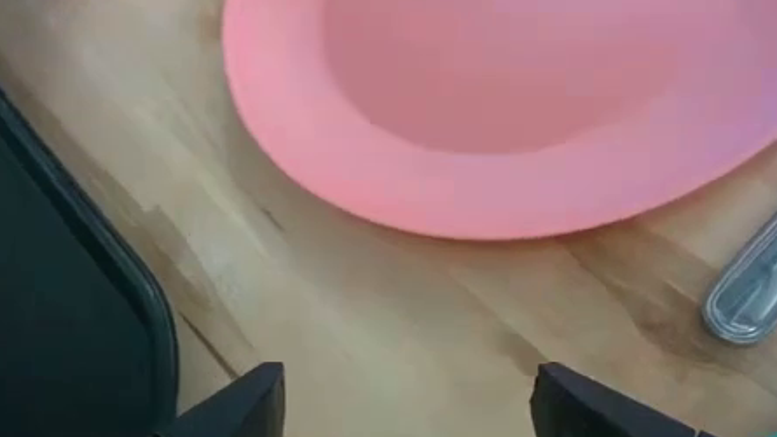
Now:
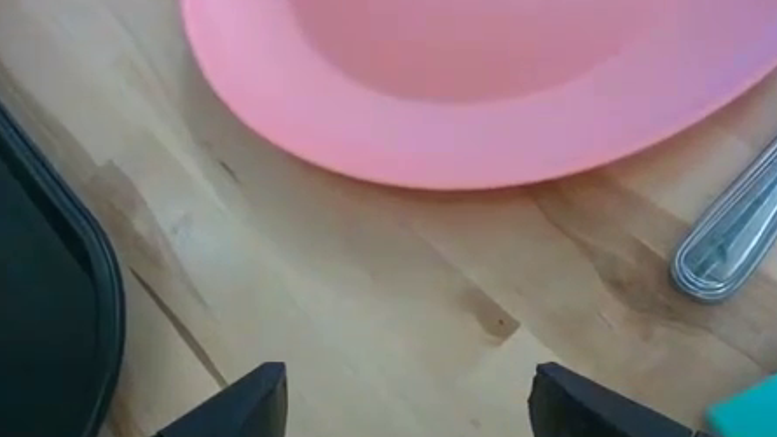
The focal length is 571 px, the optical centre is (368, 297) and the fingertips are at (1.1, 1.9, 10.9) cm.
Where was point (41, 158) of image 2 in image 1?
[91, 204]
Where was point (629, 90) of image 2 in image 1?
[657, 139]
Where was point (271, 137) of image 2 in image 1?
[311, 187]
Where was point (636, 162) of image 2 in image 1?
[666, 210]
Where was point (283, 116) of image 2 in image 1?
[324, 167]
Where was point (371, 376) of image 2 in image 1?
[407, 412]
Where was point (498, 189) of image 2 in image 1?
[533, 239]
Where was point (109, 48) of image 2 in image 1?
[152, 99]
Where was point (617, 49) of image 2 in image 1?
[644, 100]
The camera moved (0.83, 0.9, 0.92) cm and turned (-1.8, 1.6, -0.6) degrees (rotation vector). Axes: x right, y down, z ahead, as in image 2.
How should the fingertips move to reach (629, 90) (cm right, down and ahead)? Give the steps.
Same point in image 1: (657, 139)
Lens distortion: small
Corrected for the turn = (657, 139) rotated by (1.8, -1.6, 0.6) degrees = (641, 125)
Disparity in y = 125 - 90 = 35 px
Pixels from centre = 125 - 297 = -172 px
Depth = (focal length · move down - pixels from centre · move ahead) / disparity = (571 · 0.9 - (-172) · 0.92) / 35 = (513.9 - (-158.24)) / 35 = 672.14 / 35 = 19.2 cm
Right of the camera = (x - centre x) · depth / focal length = (629 - 368) · 19.2 / 571 = 8.8 cm
Down from the camera = (y - centre y) · depth / focal length = (90 - 297) · 19.2 / 571 = -7.0 cm
Offset = (right, down, depth) - fingertips = (8.8, -7.0, 19.2) - (1.1, 1.9, 10.9) = (7.7, -8.9, 8.3) cm
Between the fingers? no
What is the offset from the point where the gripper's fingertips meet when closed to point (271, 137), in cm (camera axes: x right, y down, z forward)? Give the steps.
Same point in image 1: (311, 187)
Lens distortion: small
Corrected for the turn = (311, 187) rotated by (1.8, -1.6, 0.6) degrees = (296, 167)
Disparity in y = 167 - 137 = 30 px
Pixels from centre = 167 - 297 = -130 px
Depth = (focal length · move down - pixels from centre · move ahead) / disparity = (571 · 0.9 - (-130) · 0.92) / 30 = (513.9 - (-119.6)) / 30 = 633.5 / 30 = 21.1 cm
Right of the camera = (x - centre x) · depth / focal length = (271 - 368) · 21.1 / 571 = -3.6 cm
Down from the camera = (y - centre y) · depth / focal length = (137 - 297) · 21.1 / 571 = -5.9 cm
Offset = (right, down, depth) - fingertips = (-3.6, -5.9, 21.1) - (1.1, 1.9, 10.9) = (-4.7, -7.8, 10.2) cm
Between the fingers? no
